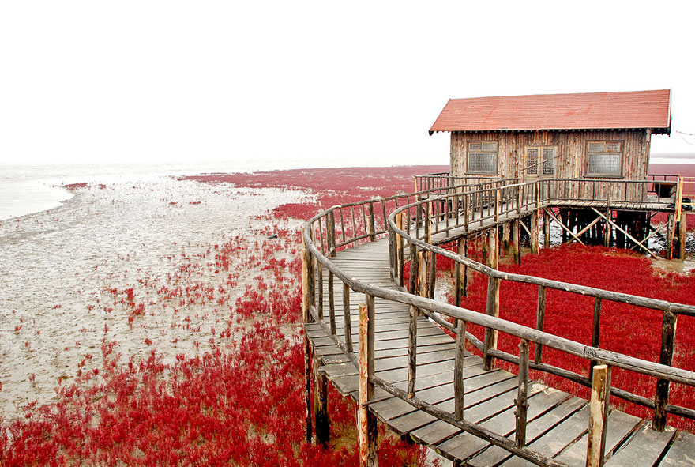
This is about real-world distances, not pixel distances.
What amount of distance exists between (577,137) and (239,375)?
18578 mm

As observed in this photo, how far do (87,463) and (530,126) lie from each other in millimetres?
20995

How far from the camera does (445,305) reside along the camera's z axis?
4477 millimetres

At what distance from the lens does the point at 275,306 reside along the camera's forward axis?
13312 millimetres

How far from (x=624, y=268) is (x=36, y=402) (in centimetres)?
1732

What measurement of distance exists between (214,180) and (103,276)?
53.2 meters

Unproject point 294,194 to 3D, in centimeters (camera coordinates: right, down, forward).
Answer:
(-505, -372, 4606)

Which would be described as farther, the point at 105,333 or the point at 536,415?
the point at 105,333

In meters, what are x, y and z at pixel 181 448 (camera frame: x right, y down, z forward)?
(-2.45, 3.16, 7.05)

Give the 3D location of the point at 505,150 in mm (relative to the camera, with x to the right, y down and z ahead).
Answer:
(7546, -3972, 22953)

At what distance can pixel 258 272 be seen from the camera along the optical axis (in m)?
17.5

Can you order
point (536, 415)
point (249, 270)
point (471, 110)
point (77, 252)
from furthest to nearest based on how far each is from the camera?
point (471, 110) > point (77, 252) > point (249, 270) > point (536, 415)

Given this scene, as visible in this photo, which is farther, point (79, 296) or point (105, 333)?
point (79, 296)

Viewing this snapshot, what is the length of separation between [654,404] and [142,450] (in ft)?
21.7

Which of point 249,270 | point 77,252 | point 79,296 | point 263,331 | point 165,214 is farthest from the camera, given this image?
point 165,214

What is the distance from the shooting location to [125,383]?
905 cm

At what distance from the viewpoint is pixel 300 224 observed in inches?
1104

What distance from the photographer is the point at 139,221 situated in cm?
3005

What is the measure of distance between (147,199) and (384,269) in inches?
1497

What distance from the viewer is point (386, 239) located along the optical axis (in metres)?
15.7

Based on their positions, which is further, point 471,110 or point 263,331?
point 471,110

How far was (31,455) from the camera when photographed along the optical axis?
681 cm

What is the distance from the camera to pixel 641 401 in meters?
4.67
